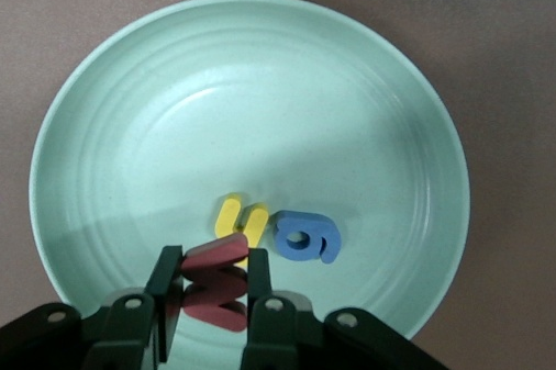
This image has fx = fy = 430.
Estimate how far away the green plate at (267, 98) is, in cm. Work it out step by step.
True size ~ 18.9 cm
Opposite edges: (35, 145), (467, 174)
Size in the image = sqrt((467 - 35)**2 + (174 - 145)**2) = 433 px
Depth = focal length * true size / size in the image = 430 * 18.9 / 433 = 18.8 cm
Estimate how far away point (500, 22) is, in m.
0.194
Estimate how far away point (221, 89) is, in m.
0.203
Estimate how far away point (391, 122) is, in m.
0.196
